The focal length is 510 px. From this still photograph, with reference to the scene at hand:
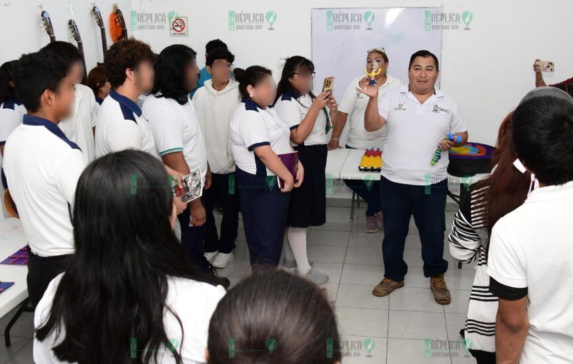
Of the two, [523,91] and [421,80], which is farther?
[523,91]

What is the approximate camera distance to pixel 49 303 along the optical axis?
4.04ft

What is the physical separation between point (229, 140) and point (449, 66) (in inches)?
98.6

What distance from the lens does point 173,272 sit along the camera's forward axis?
1163 millimetres

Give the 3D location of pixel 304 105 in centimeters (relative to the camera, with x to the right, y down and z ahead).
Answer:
(13, -53, 360)

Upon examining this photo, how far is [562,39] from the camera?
15.6ft

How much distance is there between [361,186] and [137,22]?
299 centimetres

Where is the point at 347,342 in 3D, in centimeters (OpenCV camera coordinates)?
(36, 93, 296)

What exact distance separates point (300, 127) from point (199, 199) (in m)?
0.87

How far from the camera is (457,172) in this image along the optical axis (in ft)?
11.7

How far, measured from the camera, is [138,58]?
8.58ft

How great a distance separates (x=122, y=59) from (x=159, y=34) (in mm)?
3216

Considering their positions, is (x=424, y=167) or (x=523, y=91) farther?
(x=523, y=91)

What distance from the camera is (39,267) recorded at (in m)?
2.05

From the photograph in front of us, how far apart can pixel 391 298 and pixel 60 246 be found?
2.26 metres

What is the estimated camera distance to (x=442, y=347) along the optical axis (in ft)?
9.51

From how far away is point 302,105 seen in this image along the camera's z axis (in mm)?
3577

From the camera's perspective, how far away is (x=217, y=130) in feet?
12.8

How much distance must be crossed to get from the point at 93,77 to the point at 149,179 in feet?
10.5

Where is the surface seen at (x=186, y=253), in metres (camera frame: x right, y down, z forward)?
(-0.24, 0.17, 1.26)

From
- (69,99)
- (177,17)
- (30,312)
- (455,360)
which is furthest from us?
(177,17)

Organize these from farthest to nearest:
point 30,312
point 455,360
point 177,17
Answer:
point 177,17 → point 30,312 → point 455,360
